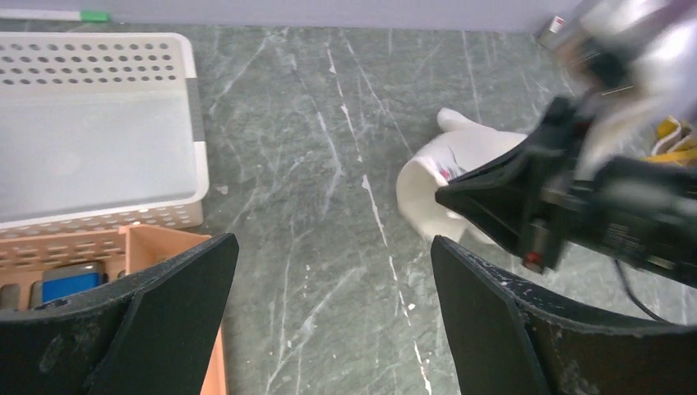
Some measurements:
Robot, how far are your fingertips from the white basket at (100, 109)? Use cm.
Something like 41.2 cm.
